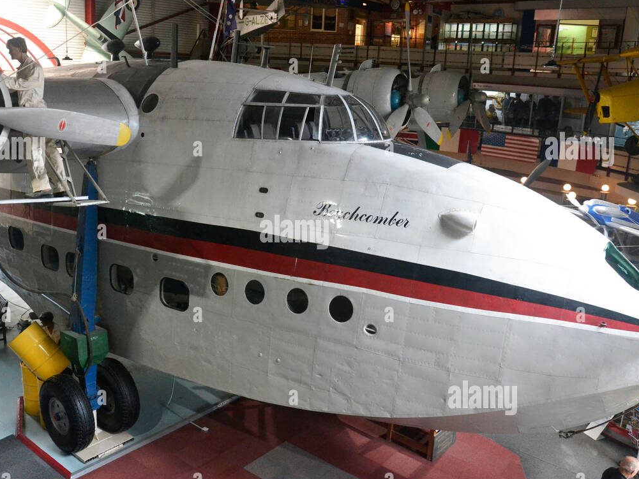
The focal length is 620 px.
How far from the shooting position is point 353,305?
7.17 metres

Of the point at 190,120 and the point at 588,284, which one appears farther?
the point at 190,120

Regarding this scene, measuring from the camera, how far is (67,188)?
769 cm

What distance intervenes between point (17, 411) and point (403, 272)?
746 centimetres

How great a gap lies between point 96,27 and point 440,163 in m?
17.4

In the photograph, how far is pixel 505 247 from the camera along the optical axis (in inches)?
269

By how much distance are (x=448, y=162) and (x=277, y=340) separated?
3.06m

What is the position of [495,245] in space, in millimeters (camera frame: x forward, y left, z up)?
(6851, -1901, -65)

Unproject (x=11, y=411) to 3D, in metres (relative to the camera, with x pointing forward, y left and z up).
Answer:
(10.63, 5.41, -3.02)

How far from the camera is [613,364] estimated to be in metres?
6.58

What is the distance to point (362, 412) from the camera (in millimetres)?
7277

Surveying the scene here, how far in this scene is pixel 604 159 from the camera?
990 inches

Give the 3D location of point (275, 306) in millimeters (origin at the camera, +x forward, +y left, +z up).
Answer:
(7588, 541, -821)

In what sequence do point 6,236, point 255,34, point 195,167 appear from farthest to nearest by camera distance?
point 255,34 > point 6,236 > point 195,167

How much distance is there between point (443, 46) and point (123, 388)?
35113mm

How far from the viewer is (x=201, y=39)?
35003 mm

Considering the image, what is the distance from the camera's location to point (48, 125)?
6.77 metres

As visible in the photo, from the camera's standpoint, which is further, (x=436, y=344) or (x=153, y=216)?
(x=153, y=216)

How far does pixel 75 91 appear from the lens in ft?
28.1

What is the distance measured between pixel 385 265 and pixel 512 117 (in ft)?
83.1

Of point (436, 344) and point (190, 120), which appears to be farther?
point (190, 120)

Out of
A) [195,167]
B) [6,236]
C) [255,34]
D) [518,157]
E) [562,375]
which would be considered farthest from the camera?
[518,157]

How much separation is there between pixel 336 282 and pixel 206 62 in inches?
164
